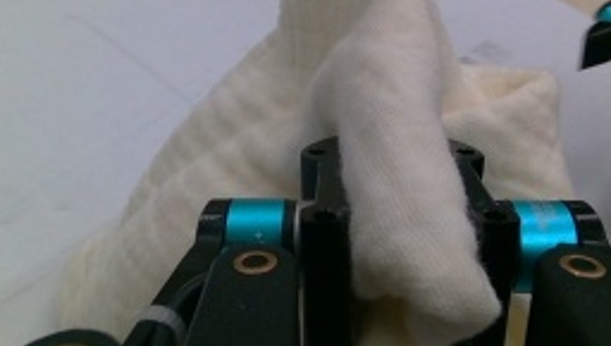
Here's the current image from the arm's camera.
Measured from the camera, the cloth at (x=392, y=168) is 0.085 m away.
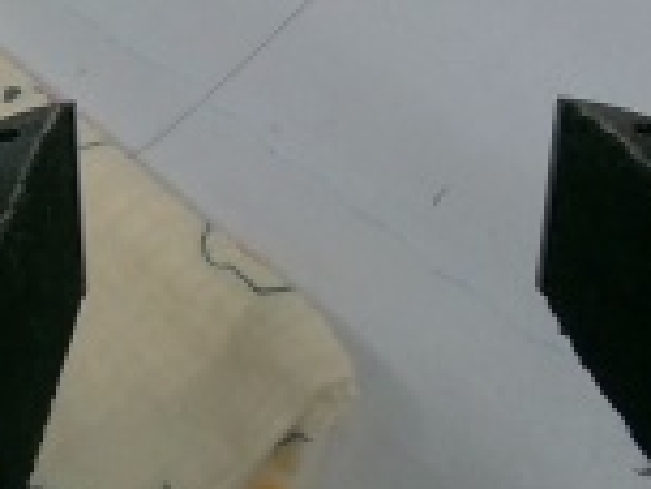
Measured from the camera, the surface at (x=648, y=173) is 0.088 m away.
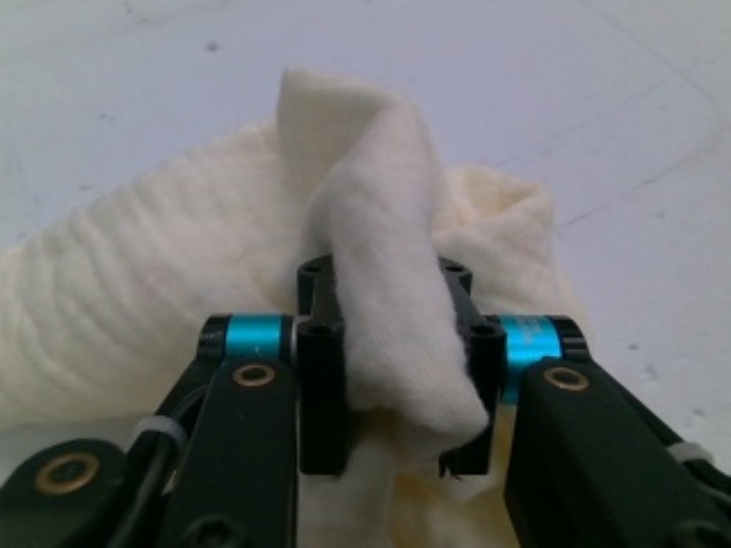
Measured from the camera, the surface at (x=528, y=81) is 0.233 m away.
